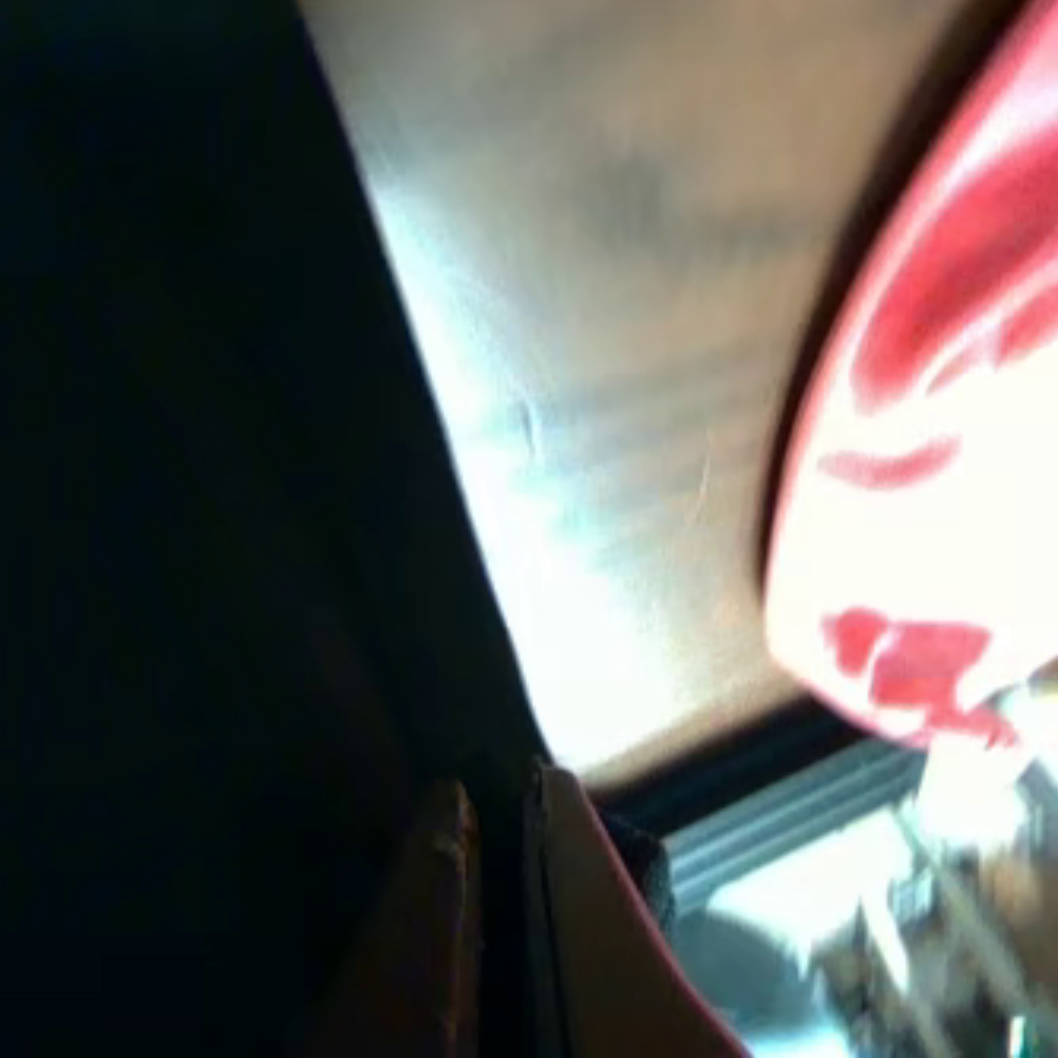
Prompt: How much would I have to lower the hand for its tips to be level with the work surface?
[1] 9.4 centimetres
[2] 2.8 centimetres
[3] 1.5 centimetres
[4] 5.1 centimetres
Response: 1

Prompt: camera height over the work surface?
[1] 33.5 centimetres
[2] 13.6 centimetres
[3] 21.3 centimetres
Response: 2

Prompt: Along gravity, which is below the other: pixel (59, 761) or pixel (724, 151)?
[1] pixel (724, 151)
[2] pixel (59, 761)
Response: 1

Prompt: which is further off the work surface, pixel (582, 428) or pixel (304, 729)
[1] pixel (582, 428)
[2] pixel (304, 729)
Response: 2

